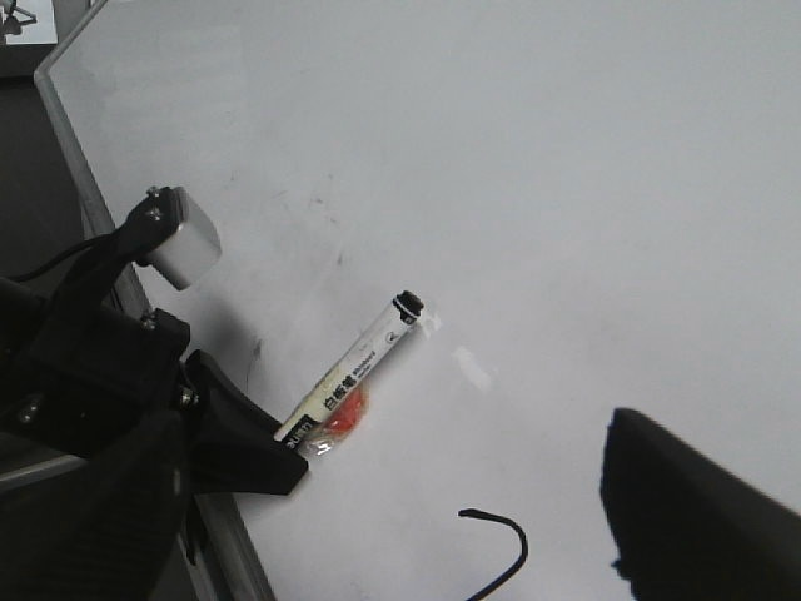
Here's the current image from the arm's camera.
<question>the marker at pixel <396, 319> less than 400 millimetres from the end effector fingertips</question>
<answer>Yes.</answer>
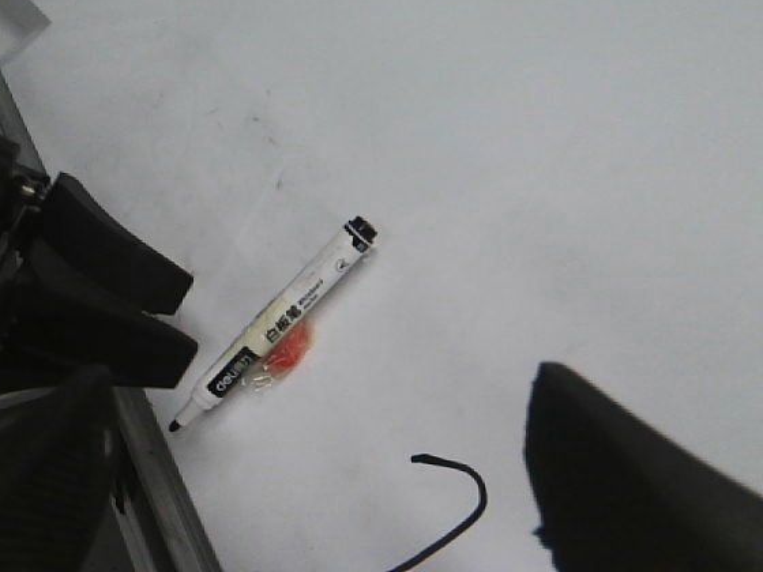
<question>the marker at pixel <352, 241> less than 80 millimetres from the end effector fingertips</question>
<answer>No.</answer>
